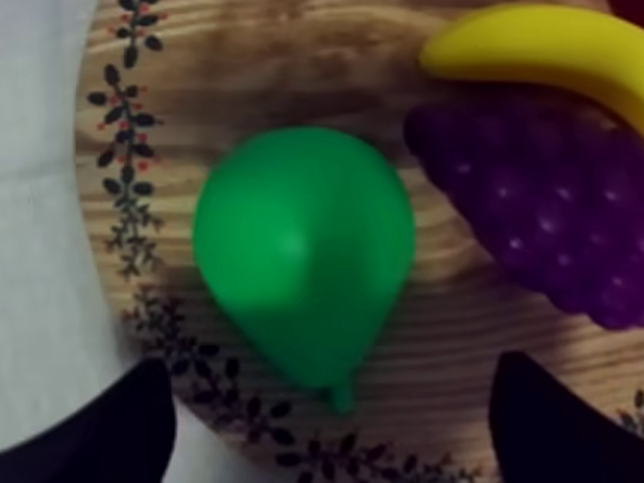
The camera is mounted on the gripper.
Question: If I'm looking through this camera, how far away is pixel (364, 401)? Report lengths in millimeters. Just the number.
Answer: 195

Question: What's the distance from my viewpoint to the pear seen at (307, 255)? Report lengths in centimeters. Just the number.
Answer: 14.5

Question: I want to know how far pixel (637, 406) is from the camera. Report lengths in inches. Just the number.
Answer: 7.5

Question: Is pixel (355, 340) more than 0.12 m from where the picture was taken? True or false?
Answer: true

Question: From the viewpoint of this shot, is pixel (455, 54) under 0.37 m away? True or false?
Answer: true

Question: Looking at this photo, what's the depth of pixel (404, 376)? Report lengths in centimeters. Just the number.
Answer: 19.6

